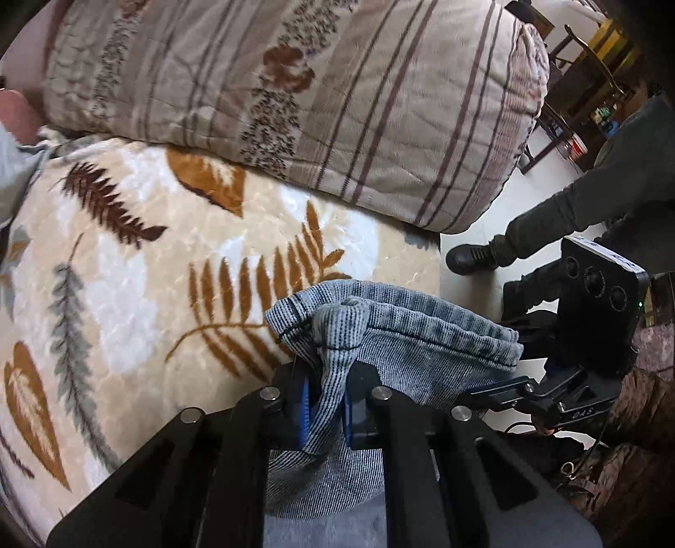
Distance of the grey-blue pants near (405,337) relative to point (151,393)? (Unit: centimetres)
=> They're about 20.3 cm apart.
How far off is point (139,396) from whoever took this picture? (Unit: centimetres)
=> 16.4 cm.
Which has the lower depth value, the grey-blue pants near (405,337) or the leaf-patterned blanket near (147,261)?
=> The grey-blue pants is nearer the lens.
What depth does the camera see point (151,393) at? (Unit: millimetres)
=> Somewhere near 168 mm.
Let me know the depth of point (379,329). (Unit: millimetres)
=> The camera is 127 mm from point (379,329).
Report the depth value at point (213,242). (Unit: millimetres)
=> Roughly 221 mm.
